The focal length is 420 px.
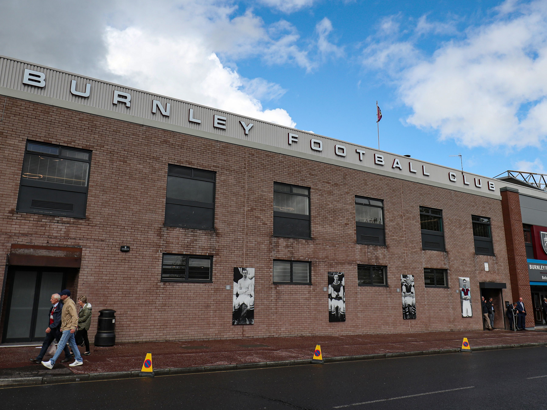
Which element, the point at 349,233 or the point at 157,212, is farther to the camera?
the point at 349,233

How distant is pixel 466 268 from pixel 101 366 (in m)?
19.4

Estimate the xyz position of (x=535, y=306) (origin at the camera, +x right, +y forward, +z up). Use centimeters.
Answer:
(1691, 2638, -657)

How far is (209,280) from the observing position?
1551cm

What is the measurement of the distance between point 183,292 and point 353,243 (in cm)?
827

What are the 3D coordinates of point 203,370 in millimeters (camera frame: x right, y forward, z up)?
(-1668, 9895, -3919)

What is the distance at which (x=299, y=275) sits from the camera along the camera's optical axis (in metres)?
17.5

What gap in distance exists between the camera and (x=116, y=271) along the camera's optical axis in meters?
13.8

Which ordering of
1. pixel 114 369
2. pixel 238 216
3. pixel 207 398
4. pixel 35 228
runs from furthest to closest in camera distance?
pixel 238 216 > pixel 35 228 > pixel 114 369 > pixel 207 398

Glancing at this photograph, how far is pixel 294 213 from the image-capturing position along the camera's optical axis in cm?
1801

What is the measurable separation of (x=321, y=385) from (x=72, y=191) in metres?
10.1

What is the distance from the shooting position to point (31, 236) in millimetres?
12832

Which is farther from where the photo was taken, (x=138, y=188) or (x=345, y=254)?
(x=345, y=254)

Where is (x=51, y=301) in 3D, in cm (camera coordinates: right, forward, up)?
(-593, 1125, -259)

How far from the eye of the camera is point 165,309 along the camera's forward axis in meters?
14.3

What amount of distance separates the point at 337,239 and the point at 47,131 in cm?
1205

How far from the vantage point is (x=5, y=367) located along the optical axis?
9239mm

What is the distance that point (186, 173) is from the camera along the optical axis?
15.9m

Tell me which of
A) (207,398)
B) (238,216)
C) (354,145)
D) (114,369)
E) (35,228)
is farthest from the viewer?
(354,145)

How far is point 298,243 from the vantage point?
17.6 m

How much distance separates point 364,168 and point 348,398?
47.8 ft

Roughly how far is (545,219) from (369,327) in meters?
16.9

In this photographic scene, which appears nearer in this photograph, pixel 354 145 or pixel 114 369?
pixel 114 369
